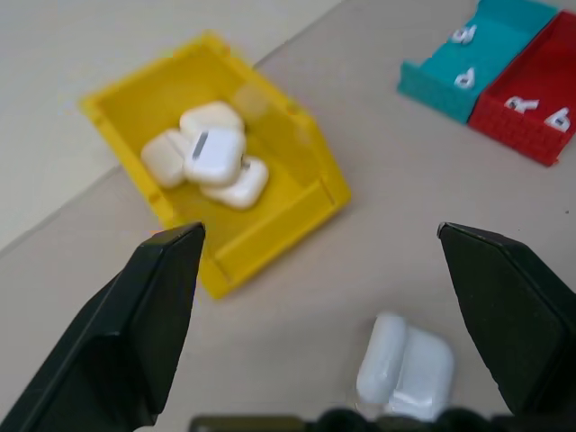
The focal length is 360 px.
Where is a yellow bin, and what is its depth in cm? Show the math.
Position in the image: (289, 132)
Opposite edges: (148, 201), (293, 101)
Size in pixels = sqrt((293 - 148)**2 + (201 - 101)**2) = 176 px
True size ~ 10.9 cm
Depth = focal length * true size / size in pixels = 360 * 10.9 / 176 = 22.3 cm
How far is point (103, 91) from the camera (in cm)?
25.0
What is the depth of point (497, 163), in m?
0.271
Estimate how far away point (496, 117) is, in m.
0.271
